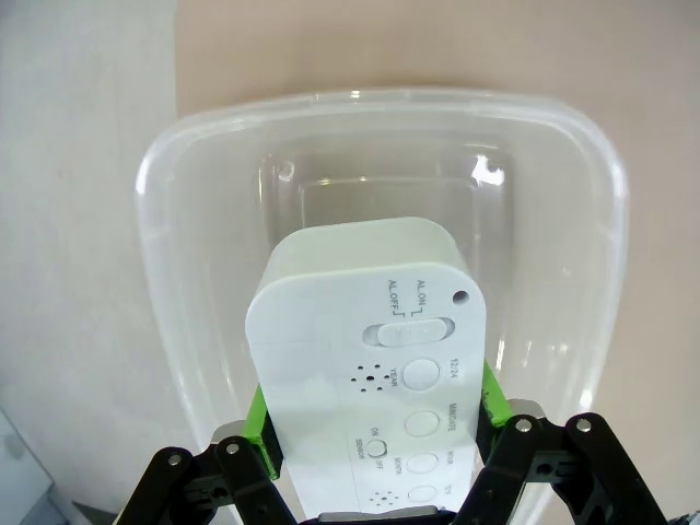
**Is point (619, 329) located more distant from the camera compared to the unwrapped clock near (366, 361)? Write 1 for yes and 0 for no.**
1

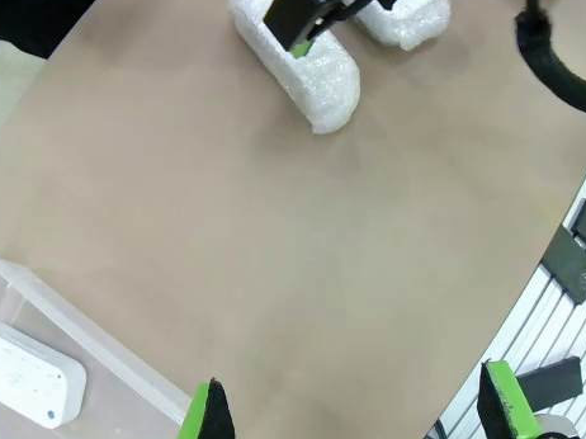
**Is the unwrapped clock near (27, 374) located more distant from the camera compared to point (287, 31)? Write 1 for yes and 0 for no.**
1

